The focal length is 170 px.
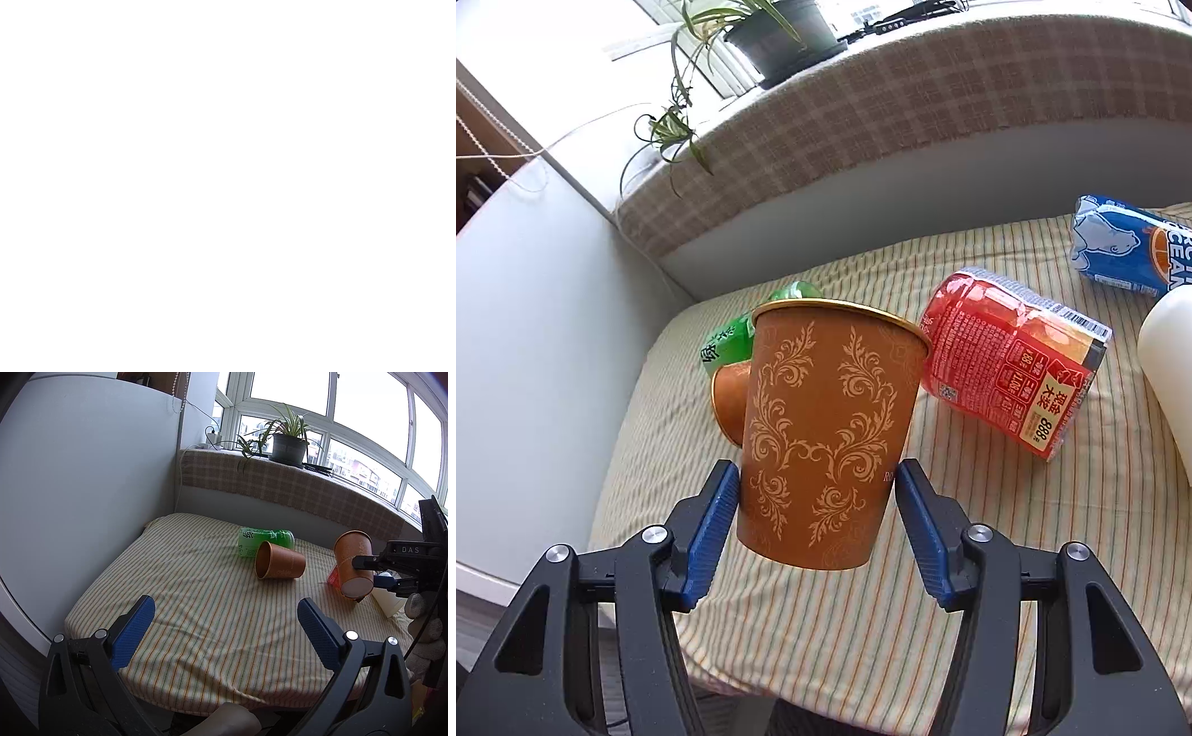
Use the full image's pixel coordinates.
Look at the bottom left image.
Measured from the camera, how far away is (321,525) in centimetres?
53.1

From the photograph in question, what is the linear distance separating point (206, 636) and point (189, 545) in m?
0.22

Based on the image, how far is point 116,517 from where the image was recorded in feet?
1.18

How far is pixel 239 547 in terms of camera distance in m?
0.35

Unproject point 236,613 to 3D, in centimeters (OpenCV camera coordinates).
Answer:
(1.8, 9.7, 24.9)

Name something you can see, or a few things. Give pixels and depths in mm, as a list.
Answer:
- green can (253, 541): 342 mm
- white cabinet wall (84, 485): 234 mm
- potted plant (288, 446): 509 mm

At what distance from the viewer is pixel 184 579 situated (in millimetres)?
290

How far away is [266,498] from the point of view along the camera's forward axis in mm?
538

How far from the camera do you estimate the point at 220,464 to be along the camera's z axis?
1.691 feet

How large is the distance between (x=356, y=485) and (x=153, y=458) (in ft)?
4.58

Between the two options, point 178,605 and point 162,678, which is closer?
point 162,678

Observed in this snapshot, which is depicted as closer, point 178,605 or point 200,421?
point 178,605

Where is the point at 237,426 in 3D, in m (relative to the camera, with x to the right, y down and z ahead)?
(0.097, -0.886, 1.015)

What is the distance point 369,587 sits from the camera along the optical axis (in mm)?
168

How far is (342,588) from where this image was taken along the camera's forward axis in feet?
0.64

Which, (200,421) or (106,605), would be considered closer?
(106,605)

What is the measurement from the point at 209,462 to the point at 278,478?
23.1 centimetres

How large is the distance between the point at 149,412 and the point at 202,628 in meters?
0.51
